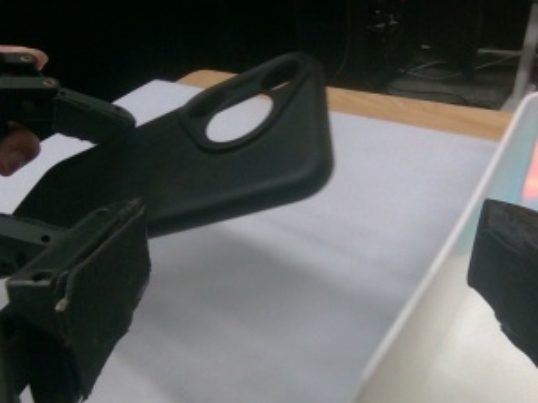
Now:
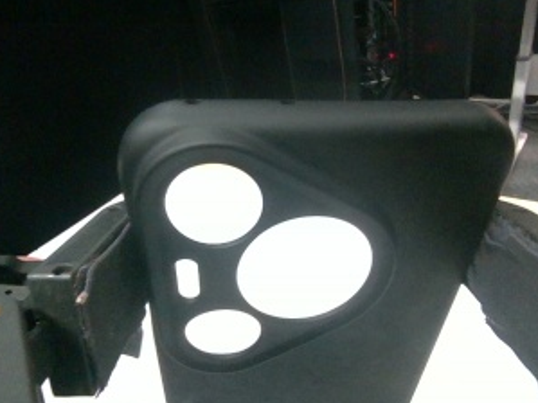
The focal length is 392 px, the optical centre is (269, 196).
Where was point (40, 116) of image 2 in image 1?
[30, 40]
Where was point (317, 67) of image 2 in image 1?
[321, 5]
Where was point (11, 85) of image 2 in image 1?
out of view
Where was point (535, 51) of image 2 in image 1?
out of view
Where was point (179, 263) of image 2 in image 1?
out of view
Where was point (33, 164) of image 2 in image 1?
hidden
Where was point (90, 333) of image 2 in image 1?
on the gripper
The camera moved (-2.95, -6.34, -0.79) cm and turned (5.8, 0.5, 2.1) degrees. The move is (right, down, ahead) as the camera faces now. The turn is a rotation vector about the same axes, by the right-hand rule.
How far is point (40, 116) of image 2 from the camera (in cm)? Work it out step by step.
Same point in image 1: (30, 40)
Lens distortion: small
With the camera's turn undone = (30, 40) rotated by (-5.8, -0.5, -2.1) degrees = (29, 92)
Parallax in y = 92 - 116 = -24 px
Pixels from centre = 92 - 196 = -104 px
Depth = (focal length · move down - pixels from centre · move ahead) / parallax = (392 · (-6.34) - (-104) · (-0.79)) / (-24) = (-2485.28 - 82.16) / (-24) = -2567.44 / (-24) = 107.0 cm
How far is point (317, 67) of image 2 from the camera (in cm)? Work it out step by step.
Same point in image 1: (321, 5)
Lens distortion: small
With the camera's turn undone = (321, 5) rotated by (-5.8, -0.5, -2.1) degrees = (309, 50)
Parallax in y = 50 - 67 = -17 px
Pixels from centre = 50 - 196 = -146 px
Depth = (focal length · move down - pixels from centre · move ahead) / parallax = (392 · (-6.34) - (-146) · (-0.79)) / (-17) = (-2485.28 - 115.34) / (-17) = -2600.62 / (-17) = 153.0 cm
